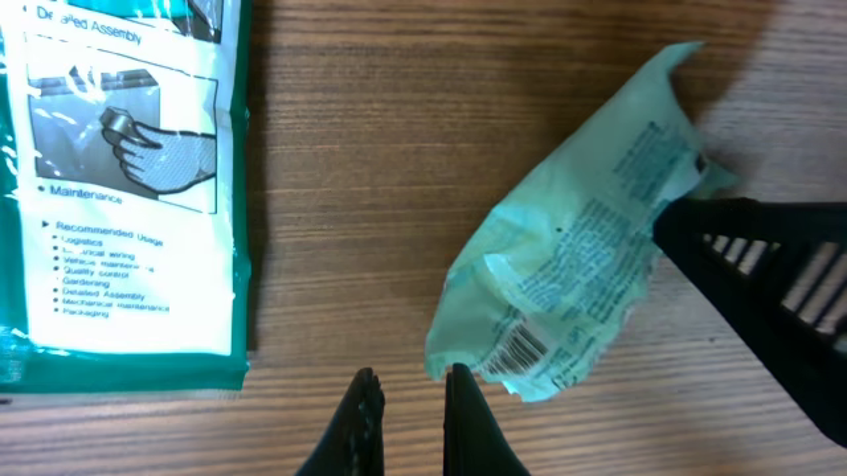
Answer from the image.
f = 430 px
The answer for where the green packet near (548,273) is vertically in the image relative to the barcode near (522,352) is up.
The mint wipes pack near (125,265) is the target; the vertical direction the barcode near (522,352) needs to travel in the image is up.
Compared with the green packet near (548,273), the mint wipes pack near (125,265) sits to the left in the photo.
